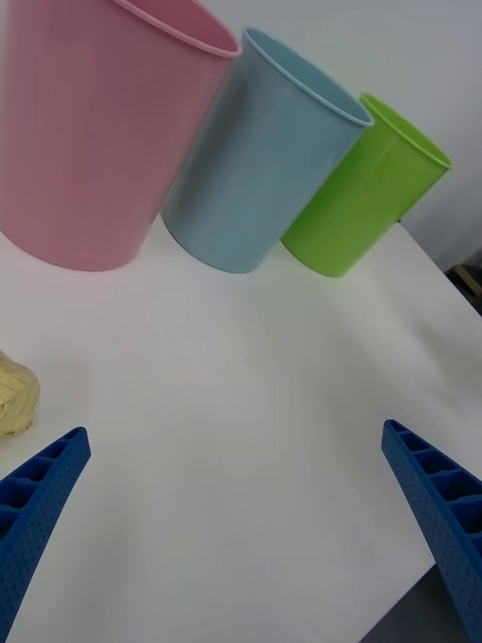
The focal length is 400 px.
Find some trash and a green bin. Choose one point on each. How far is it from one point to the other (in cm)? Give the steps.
Trash: at (15, 399), depth ≈ 21.9 cm
Green bin: at (360, 195), depth ≈ 53.5 cm
Difference across the image ≈ 36.3 cm
Depth difference = 53.5 − 21.9 = 31.6 cm
Distance = √(difference across the image² + depth difference²) = √(36.3² + 31.6²) = 48.1 cm
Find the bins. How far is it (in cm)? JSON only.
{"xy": [266, 151], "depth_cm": 39.1}
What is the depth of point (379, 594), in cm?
31.7
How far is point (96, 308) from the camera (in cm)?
35.8
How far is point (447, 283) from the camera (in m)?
0.95
